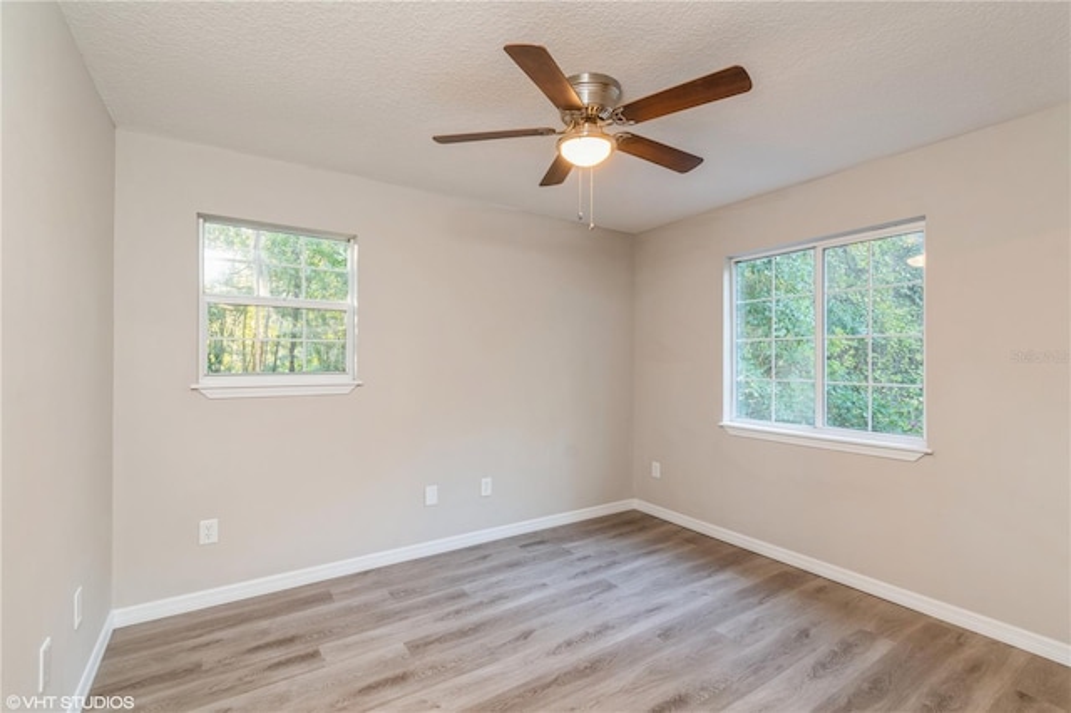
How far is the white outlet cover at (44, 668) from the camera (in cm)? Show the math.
Opposite edges: (46, 637), (40, 694)
Physical size: about 17.6 cm
Size in the image = sqrt((46 - 40)^2 + (694 - 637)^2) = 57 px
Focal length: about 500 px
Distance = focal length * physical size / size in the image = 500 * 17.6 / 57 = 154.4 cm
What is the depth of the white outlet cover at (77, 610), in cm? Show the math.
Opposite edges: (78, 587), (77, 629)
Physical size: about 15.7 cm
Size in the image = sqrt((78 - 77)^2 + (629 - 587)^2) = 42 px
Distance = focal length * physical size / size in the image = 500 * 15.7 / 42 = 186.9 cm
